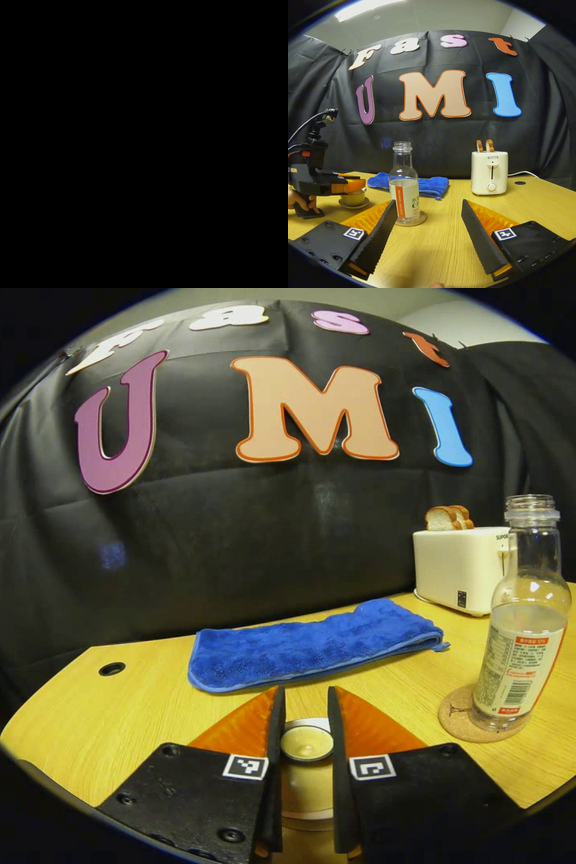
### Depth to the bottle @ (523, 624), please. Answer in cm.
Approximately 10.0 centimeters

### how far between the spot at (308, 568) and the folded blue towel @ (309, 644)
Answer in cm.
Approximately 21.0 centimeters

### I'd like to know the distance between the bottle @ (523, 624) and the teacup lid @ (307, 742). Answer in cm.
Approximately 14.3 centimeters

### Taking 70 centimeters as the threshold, is the folded blue towel @ (309, 644) beyond it from the camera?
No

### How far is the spot at (304, 460) from the spot at (464, 426)? Answer in cm.
Approximately 50.7 centimeters

### In this picture, how far from the camera is the spot at (314, 592)? Answer in cm.
Approximately 49.1 centimeters

### For the spot at (333, 695) and the teacup lid @ (307, 742), whose distance to the camera is larger?
The spot at (333, 695)

